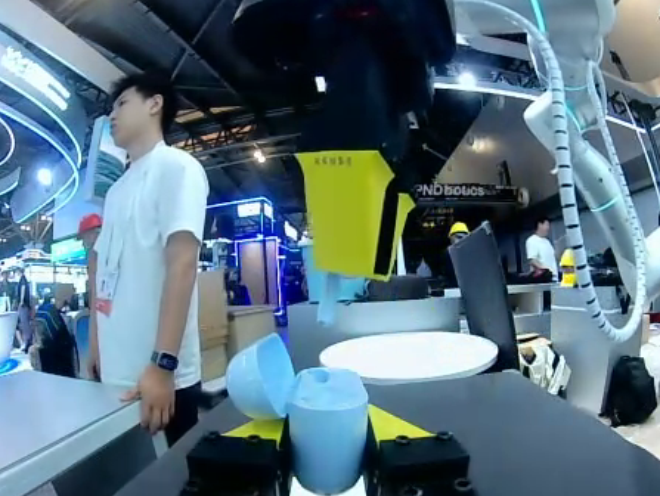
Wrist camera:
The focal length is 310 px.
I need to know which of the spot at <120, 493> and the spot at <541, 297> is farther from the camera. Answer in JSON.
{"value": "spot at <541, 297>"}
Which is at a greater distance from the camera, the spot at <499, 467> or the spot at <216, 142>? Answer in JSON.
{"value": "spot at <216, 142>"}
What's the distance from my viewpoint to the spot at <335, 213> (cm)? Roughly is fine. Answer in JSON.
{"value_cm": 9}
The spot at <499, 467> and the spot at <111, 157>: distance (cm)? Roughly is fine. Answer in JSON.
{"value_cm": 402}
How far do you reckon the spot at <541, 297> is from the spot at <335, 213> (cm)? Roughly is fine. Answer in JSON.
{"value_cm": 296}
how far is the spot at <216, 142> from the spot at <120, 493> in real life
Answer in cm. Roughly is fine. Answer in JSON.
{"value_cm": 639}
